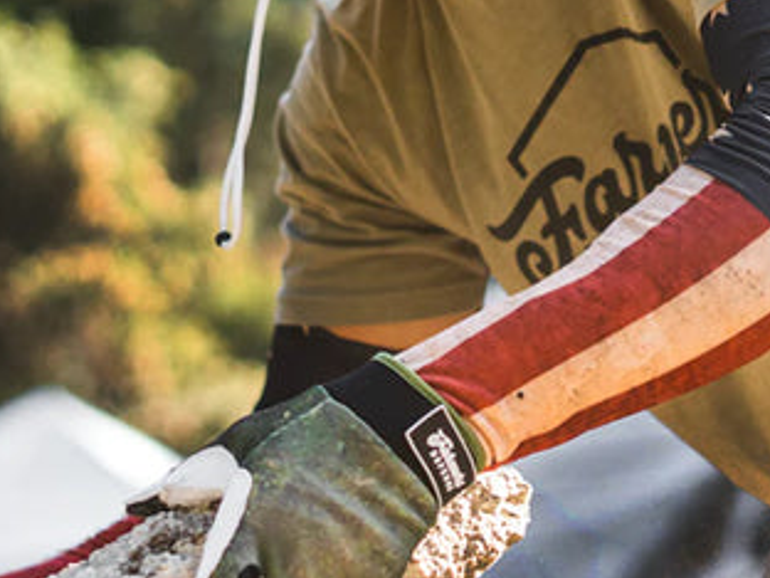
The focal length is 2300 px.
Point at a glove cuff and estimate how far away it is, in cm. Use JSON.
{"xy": [413, 423], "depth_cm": 118.2}
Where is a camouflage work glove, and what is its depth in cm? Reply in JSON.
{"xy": [309, 522], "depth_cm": 116.7}
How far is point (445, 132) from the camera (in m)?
1.68
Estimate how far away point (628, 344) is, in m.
1.20
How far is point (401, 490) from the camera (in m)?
1.18
